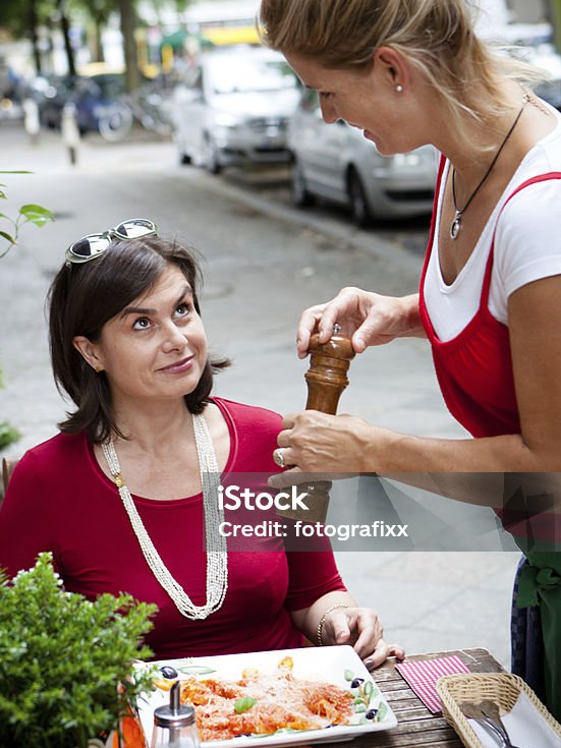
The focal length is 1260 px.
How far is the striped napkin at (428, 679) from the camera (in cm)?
230.9
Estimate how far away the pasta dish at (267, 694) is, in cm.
208.2
